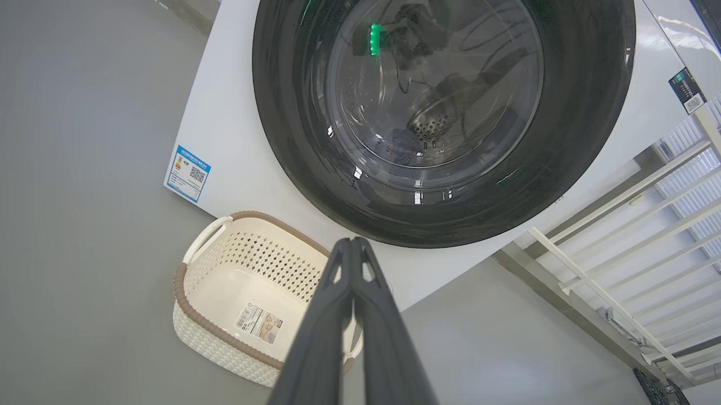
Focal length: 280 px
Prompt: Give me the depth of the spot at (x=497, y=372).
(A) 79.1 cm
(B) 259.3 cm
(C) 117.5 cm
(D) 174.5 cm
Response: A

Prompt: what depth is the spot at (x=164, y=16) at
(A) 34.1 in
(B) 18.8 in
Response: A

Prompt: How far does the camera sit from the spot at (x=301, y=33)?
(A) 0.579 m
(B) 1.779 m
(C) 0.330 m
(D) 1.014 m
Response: C

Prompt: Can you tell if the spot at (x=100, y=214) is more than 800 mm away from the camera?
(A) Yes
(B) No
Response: B

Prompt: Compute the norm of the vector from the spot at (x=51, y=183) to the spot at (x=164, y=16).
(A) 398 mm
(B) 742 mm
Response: B

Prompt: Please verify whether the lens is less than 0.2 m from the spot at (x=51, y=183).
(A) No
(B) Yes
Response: A

